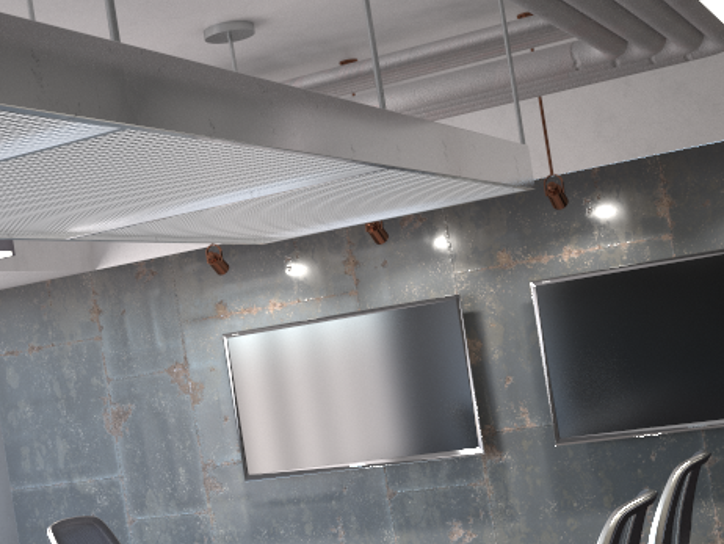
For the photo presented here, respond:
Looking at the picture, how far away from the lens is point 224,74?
363 cm

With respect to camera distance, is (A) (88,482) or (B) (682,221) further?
(A) (88,482)

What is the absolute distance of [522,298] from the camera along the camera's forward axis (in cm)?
824

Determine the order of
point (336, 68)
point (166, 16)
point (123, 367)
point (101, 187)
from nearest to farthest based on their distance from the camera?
point (101, 187) → point (166, 16) → point (336, 68) → point (123, 367)

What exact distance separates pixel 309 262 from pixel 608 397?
206cm

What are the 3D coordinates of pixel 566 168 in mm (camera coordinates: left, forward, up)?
(-1167, 8138, 589)

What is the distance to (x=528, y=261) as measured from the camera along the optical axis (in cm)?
823

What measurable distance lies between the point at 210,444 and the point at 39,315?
1.59 metres

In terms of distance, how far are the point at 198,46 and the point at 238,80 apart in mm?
3413

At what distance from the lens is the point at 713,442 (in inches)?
308

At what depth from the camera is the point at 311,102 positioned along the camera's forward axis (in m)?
4.12

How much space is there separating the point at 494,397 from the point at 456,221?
1.07 metres

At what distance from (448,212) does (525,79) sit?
208cm

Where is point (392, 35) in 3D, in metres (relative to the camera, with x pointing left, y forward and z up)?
(-0.16, 7.54, 1.26)

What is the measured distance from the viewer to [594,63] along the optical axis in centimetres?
629

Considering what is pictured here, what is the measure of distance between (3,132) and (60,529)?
10.8 ft

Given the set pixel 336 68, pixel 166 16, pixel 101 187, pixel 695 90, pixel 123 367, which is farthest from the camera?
pixel 123 367

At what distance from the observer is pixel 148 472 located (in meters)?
9.26

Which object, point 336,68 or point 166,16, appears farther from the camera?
point 336,68

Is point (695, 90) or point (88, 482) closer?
point (695, 90)

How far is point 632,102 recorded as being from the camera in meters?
7.99

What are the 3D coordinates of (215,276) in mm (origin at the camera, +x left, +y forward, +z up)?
(958, 9043, -31)

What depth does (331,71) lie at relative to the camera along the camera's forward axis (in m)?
7.28
